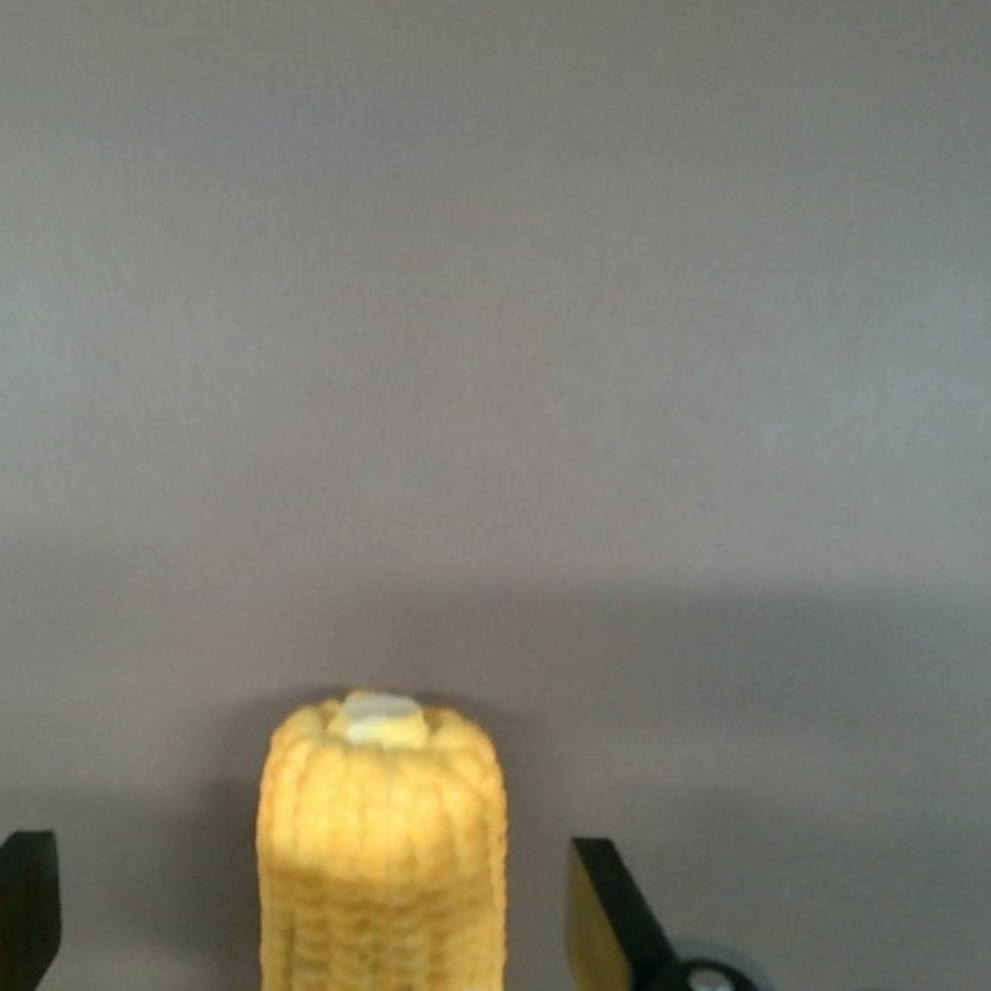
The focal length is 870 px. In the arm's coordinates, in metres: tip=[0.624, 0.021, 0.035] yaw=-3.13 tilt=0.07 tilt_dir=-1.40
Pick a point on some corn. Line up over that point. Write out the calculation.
Corn: at (384, 801)
Going straight down, the gripper lands at: (321, 852)
Error right in the picture ~ 0.012 m
Error up in the picture ~ 0.009 m
Picture right, in the arm's axes = (cos(yaw), sin(yaw)) = (cos(-3.13), sin(-3.13)) = (-1.000, -0.012)
Picture up, in the arm's axes = (-sin(yaw), cos(yaw)) = (0.012, -1.000)
Move = error right * picture right + error up * picture up = 0.012 * (-1.000, -0.012) + 0.009 * (0.012, -1.000) = (-0.012, -0.009) m
New position = tip + move = (0.624, 0.021) + (-0.012, -0.009) = (0.612, 0.012) m
Length of the move = sqrt((-0.012)**2 + (-0.009)**2) = 0.015 m
Lined up already (within 0.02 m)? 0.015 < 0.02, so yes
